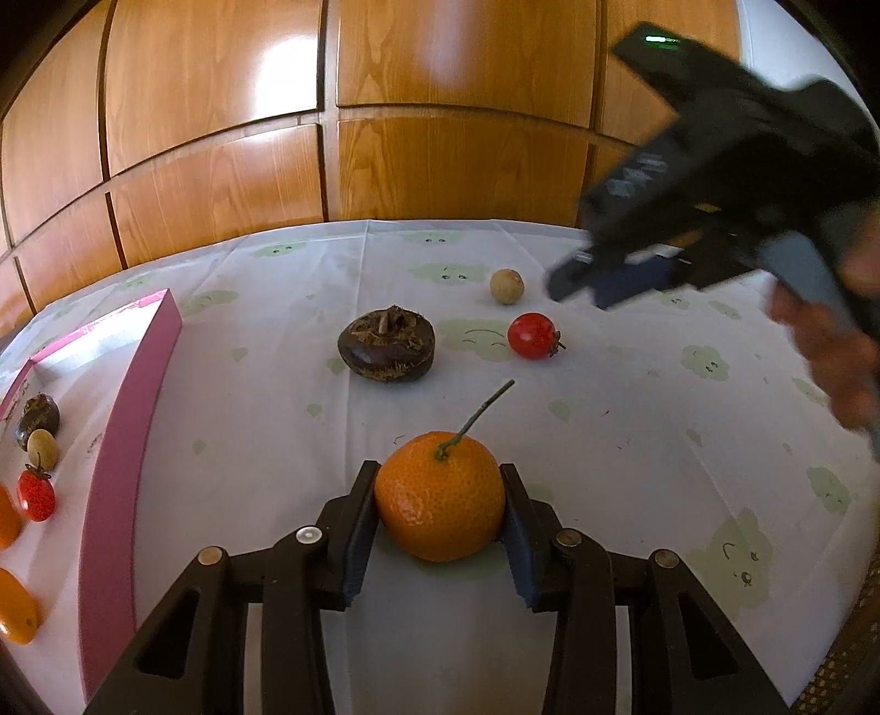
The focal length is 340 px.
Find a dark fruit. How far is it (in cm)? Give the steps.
Location: (388, 344)
Edge pixels: (337, 344), (435, 344)
Apparent size = 435 − 337 = 98 px
Physical size ≈ 4.9 cm
Distance = focal length × physical size / apparent size = 340 × 4.9 / 98 = 17.0 cm
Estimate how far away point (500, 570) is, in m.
0.099
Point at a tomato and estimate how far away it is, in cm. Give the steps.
Location: (532, 336)
Edge pixels: (518, 316), (547, 357)
Apparent size = √((547 − 518)² + (357 − 316)²) = 50 px
Physical size ≈ 2.9 cm
Distance = focal length × physical size / apparent size = 340 × 2.9 / 50 = 19.7 cm
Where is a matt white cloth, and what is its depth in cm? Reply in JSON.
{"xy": [633, 440], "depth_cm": 14.5}
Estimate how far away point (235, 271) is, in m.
0.274
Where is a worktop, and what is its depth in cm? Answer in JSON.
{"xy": [633, 495], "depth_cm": 12.1}
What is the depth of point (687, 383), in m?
0.184
